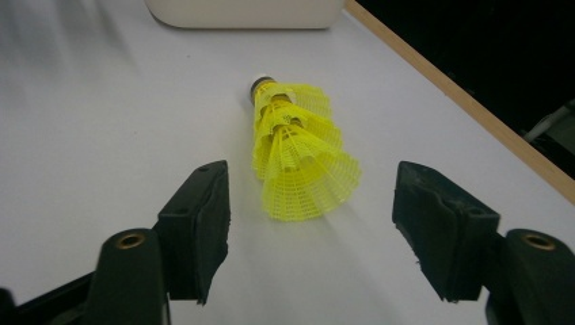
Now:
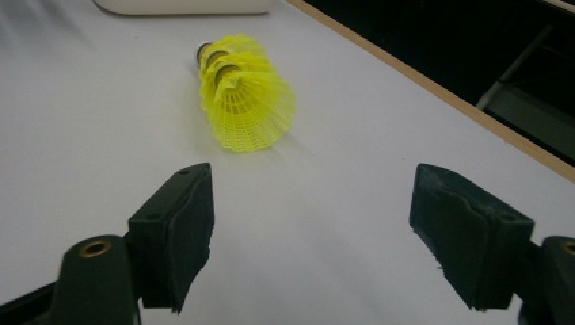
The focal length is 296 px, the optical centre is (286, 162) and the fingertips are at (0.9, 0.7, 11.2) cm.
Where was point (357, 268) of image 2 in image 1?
out of view
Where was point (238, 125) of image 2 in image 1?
[288, 186]
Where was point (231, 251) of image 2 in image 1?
out of view
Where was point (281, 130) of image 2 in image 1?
[336, 201]
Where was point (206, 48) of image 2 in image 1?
[263, 84]
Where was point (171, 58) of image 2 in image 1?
[223, 86]
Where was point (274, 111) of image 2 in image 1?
[331, 177]
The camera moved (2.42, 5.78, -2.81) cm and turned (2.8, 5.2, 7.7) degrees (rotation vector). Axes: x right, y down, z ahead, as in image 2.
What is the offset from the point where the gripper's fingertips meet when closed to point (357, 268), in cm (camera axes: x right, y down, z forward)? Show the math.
Same point in image 1: out of view, so can't triangulate
Depth by eye ≈ 18.1 cm
Right of the camera = (x - centre x) × depth / focal length = (357 - 286) × 18.1 / 296 = 4.3 cm
Down from the camera = (y - centre y) × depth / focal length = (268 - 162) × 18.1 / 296 = 6.5 cm
From the fingertips = (right, down, depth) - fingertips = (4.3, 6.5, 18.1) - (0.9, 0.7, 11.2) = (3.4, 5.8, 6.9) cm
Would the fingertips close on that exact spot? no
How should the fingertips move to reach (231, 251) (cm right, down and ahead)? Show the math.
Same point in image 1: out of view, so can't triangulate
Depth by eye ≈ 16.9 cm
Right of the camera = (x - centre x) × depth / focal length = (231 - 286) × 16.9 / 296 = -3.1 cm
Down from the camera = (y - centre y) × depth / focal length = (251 - 162) × 16.9 / 296 = 5.1 cm
From the fingertips = (right, down, depth) - fingertips = (-3.1, 5.1, 16.9) - (0.9, 0.7, 11.2) = (-4.0, 4.4, 5.7) cm
Would the fingertips close on that exact spot? no
